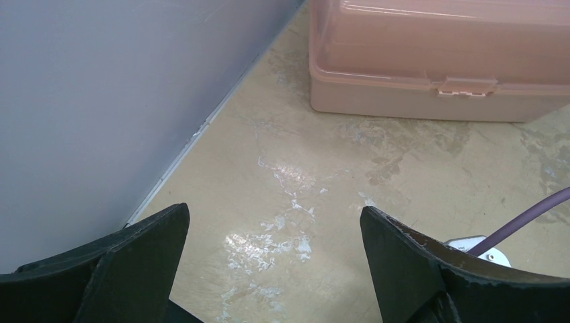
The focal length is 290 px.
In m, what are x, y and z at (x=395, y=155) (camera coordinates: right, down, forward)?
(0.177, -0.013, 0.481)

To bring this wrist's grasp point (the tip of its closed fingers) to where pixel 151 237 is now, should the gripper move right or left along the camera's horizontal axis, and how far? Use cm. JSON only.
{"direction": "left", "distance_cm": 4.3}

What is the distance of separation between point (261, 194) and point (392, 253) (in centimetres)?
35.0

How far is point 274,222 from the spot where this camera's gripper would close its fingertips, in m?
0.289

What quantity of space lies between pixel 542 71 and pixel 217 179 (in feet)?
1.559

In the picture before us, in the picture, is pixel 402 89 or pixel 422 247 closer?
pixel 422 247

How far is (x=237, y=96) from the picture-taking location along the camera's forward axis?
1.673 ft

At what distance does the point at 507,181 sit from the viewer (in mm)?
472

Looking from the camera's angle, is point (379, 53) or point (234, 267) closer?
point (379, 53)

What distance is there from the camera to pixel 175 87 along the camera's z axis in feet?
1.359

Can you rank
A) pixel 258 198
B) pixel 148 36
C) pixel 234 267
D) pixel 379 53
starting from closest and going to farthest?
pixel 148 36, pixel 379 53, pixel 234 267, pixel 258 198

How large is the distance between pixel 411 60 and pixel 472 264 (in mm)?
356

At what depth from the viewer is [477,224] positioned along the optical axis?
0.443 meters

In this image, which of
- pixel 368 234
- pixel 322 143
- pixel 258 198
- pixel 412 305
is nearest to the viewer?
pixel 412 305

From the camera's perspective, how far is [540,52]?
35.1 centimetres

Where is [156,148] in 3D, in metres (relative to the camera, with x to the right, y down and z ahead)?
(-0.200, -0.022, 0.437)

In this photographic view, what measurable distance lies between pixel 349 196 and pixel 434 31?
0.810ft

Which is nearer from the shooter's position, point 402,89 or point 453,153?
point 402,89

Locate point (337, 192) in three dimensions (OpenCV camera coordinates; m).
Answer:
(0.076, 0.046, 0.452)

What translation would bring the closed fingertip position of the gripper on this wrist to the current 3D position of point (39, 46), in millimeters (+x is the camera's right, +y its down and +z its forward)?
(-200, -121, 91)

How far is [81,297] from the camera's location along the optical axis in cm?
7.1

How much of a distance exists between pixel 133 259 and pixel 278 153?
38.3cm

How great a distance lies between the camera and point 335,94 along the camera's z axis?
1.436 ft

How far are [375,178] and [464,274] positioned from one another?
410mm

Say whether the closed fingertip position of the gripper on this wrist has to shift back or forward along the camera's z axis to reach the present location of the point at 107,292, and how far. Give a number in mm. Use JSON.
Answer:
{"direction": "back", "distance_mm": 67}

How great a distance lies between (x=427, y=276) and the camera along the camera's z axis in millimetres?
79

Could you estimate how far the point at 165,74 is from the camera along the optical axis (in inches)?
15.25
